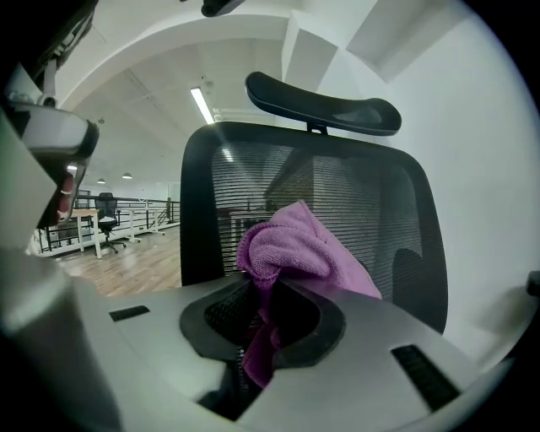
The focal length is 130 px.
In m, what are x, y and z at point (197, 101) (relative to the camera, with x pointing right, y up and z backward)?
(-1.331, 2.157, -1.874)

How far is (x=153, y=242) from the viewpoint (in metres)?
2.334

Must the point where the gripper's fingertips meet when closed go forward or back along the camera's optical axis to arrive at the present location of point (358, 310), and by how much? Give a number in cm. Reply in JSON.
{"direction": "back", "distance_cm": 6.1}

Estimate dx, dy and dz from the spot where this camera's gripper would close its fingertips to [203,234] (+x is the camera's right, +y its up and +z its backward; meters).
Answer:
(-0.065, 0.025, -0.034)

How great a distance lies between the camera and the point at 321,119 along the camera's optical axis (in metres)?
0.189

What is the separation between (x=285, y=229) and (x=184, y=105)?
12.752ft

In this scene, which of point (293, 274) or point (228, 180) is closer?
point (293, 274)

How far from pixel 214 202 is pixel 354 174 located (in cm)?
25.2

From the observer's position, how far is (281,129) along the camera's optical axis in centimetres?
21.5

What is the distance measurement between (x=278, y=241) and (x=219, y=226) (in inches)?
3.57

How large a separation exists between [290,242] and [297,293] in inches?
1.51

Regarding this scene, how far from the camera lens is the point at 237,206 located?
0.173 meters

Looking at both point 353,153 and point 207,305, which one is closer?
point 207,305

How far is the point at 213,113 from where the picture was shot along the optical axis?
7.674 feet

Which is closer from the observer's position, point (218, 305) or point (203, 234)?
point (218, 305)

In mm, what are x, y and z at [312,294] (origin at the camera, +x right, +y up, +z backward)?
(30, -52, -69)

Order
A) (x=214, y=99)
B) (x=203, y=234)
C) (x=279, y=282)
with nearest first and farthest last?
(x=279, y=282), (x=203, y=234), (x=214, y=99)

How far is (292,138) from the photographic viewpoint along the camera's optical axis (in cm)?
21.2

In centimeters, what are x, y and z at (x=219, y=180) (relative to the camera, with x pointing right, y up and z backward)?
(-6.5, 4.3, -17.4)

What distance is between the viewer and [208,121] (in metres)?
2.575

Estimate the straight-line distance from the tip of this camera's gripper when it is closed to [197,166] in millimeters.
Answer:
155

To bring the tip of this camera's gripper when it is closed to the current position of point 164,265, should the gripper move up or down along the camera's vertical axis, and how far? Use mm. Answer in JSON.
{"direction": "down", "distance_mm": 743}

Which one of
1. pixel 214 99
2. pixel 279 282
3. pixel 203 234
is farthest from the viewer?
pixel 214 99

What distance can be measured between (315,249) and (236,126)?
22.8 centimetres

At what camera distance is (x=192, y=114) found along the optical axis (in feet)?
8.517

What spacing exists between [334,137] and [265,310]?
30.4 centimetres

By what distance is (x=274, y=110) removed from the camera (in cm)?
18.2
